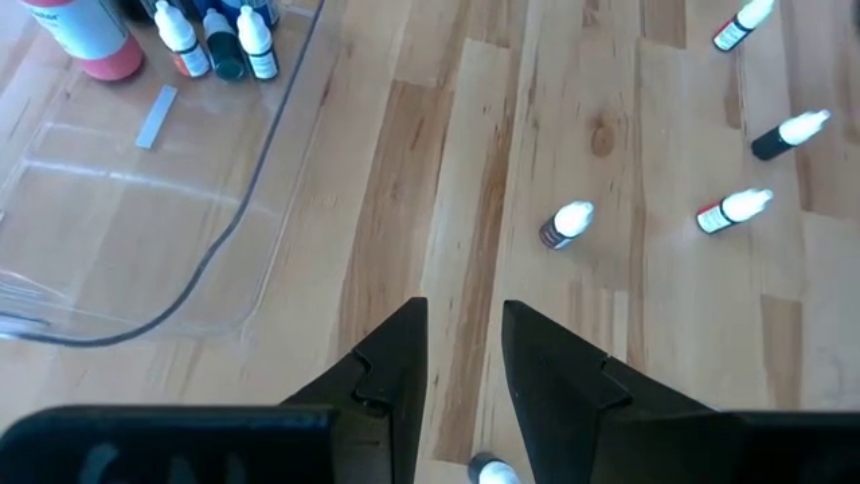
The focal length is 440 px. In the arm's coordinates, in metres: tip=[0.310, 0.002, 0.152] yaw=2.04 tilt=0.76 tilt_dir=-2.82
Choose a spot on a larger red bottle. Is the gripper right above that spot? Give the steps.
Larger red bottle: pixel (85, 24)
Spot straight below the gripper: (416, 381)
Error right in the picture ~ -0.186 m
Error up in the picture ~ 0.174 m
Picture right, in the arm's axes = (cos(yaw), sin(yaw)) = (cos(2.04), sin(2.04)) = (-0.452, 0.892)
Picture up, in the arm's axes = (-sin(yaw), cos(yaw)) = (-0.892, -0.452)
Move = error right * picture right + error up * picture up = -0.186 * (-0.452, 0.892) + 0.174 * (-0.892, -0.452) = (-0.071, -0.245) m
Goal = tip + move = (0.310, 0.002) + (-0.071, -0.245) = (0.239, -0.243) m
Distance to move = sqrt((-0.071)**2 + (-0.245)**2) = 0.255 m
Lined up (within 0.02 m)? 0.255 >= 0.02, so no
